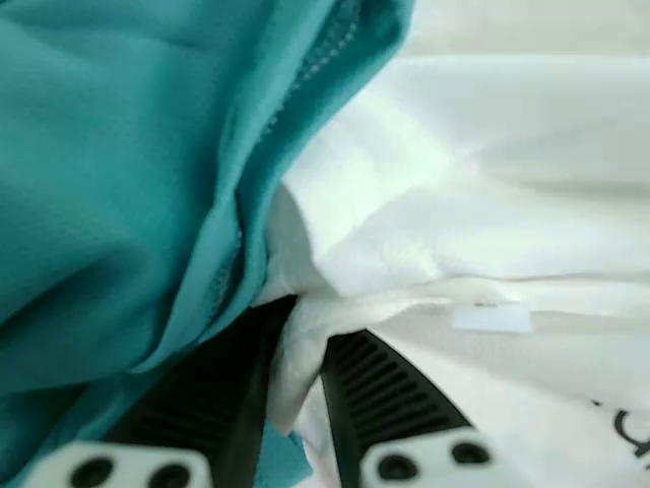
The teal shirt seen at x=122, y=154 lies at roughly 8.0 cm from the camera.
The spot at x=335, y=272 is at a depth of 10.0 cm.
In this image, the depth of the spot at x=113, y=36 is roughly 8.0 cm.
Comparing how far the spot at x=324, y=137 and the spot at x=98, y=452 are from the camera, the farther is the spot at x=324, y=137.
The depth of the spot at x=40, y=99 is 7.6 cm.
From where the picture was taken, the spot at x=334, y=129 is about 9.4 cm away.
